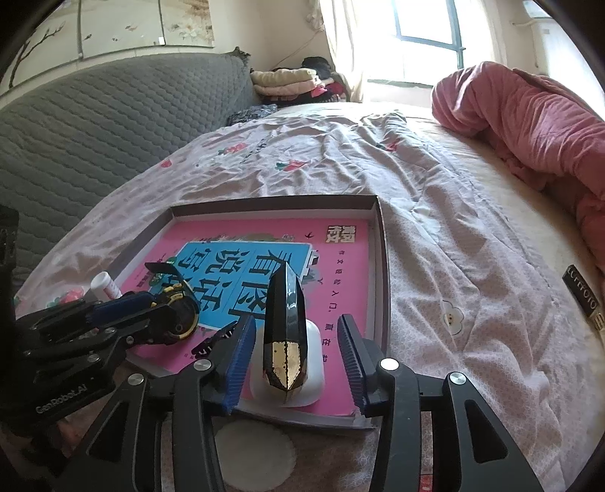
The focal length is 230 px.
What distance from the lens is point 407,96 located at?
77.62 inches

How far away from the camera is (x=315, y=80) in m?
1.418

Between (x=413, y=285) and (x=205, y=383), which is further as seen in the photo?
(x=413, y=285)

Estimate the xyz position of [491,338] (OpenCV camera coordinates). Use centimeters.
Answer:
(15.0, 6.1, 12.8)

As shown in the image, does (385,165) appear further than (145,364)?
Yes

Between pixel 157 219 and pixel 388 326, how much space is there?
1.076ft

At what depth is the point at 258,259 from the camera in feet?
0.759

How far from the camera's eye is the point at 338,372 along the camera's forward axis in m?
0.133

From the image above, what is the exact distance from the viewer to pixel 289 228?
0.267 meters

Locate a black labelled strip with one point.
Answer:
(582, 299)

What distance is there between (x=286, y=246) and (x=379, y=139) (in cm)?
46.7

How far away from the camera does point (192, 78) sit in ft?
2.845

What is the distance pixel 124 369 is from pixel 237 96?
1.595m

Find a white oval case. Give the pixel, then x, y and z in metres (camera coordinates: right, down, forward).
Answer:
[314, 363], at (0.009, 0.059, 0.122)

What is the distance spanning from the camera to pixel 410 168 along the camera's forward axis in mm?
369

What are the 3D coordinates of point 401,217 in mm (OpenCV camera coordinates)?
(113, -46, 235)

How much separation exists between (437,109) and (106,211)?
3.856ft

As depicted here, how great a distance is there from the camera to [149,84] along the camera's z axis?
0.640 meters

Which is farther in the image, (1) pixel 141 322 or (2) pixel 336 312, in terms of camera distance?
(2) pixel 336 312

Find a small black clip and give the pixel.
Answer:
(214, 339)
